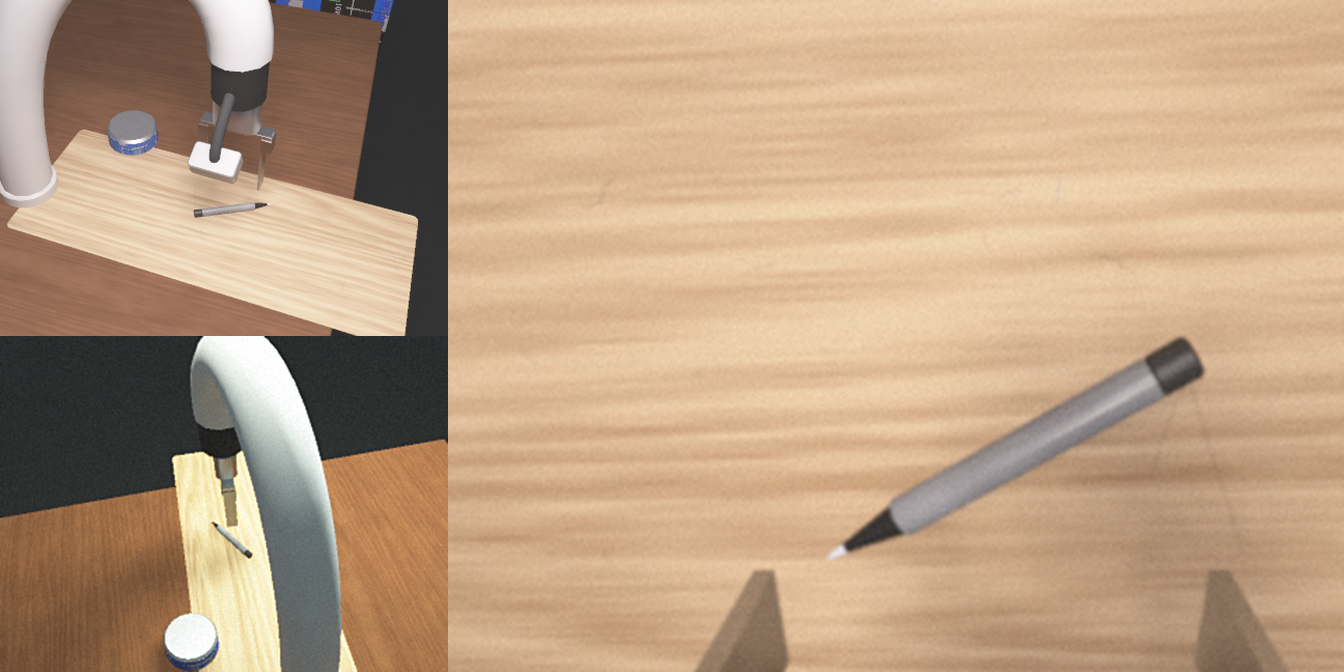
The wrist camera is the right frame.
[INFO] the surface at 448,377 distance from the marker at 1034,443: 16.7 cm
[INFO] closer to camera (the surface at 757,453 vs the marker at 1034,443): the marker at 1034,443
[INFO] range to the surface at 448,377: 20.2 cm
[INFO] deeper object, the surface at 921,6 vs the surface at 659,528: the surface at 659,528
[INFO] the surface at 643,558 z-depth: 20.7 cm
[INFO] the surface at 507,82 depth from viewpoint: 17.9 cm
